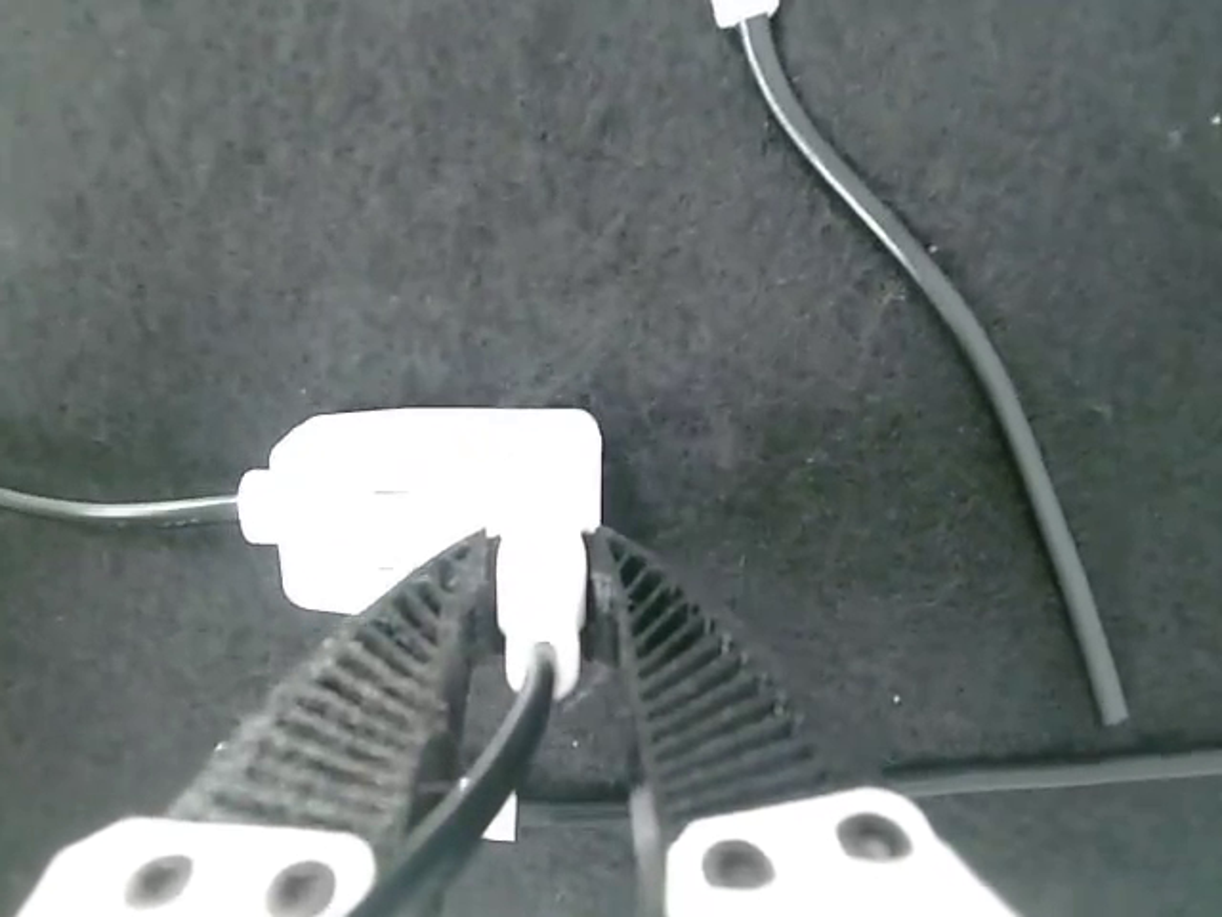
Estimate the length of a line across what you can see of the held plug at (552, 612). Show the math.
Actual size ≈ 1.2 cm
Opposite edges: (497, 612), (583, 612)
Apparent size = 583 − 497 = 86 px
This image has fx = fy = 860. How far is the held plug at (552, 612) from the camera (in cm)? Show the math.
Depth = focal length × actual size ÷ apparent size = 860 × 1.2 ÷ 86 = 12.0 cm
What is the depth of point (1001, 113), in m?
0.128
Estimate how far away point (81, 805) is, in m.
0.168
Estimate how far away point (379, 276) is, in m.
0.142
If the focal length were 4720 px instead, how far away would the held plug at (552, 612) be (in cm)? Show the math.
Depth = focal length × actual size ÷ apparent size = 4720 × 1.2 ÷ 86 = 65.9 cm
